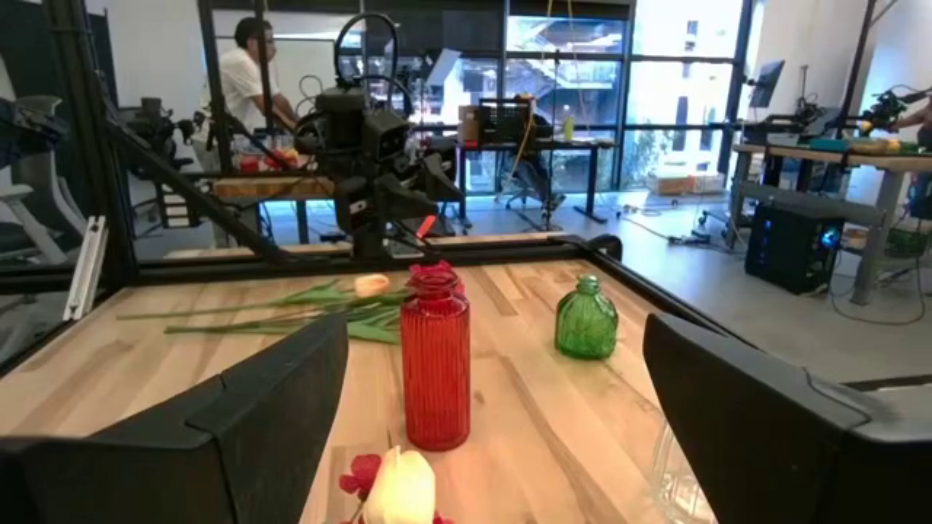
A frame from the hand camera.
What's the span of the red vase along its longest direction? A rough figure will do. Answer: 5 in
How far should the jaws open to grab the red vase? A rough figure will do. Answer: 2 in
